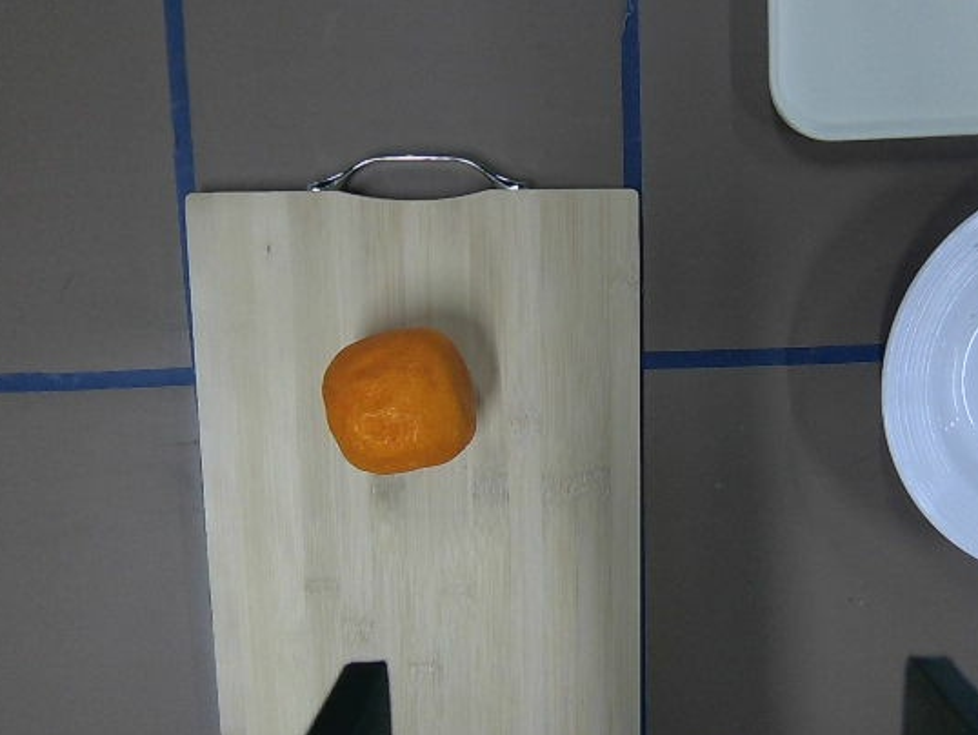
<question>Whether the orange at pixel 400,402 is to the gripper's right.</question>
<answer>No.</answer>
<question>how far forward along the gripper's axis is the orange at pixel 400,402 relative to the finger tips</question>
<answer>24.8 cm.</answer>
